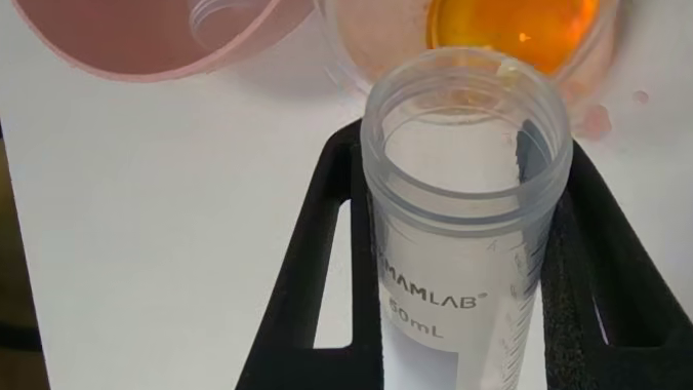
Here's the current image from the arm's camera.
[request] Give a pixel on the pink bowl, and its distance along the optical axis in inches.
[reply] (85,8), 11 in
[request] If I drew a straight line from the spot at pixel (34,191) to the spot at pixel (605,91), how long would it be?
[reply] Around 12 in, point to point.
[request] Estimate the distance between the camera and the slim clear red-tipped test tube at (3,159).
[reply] This photo doesn't show any slim clear red-tipped test tube.
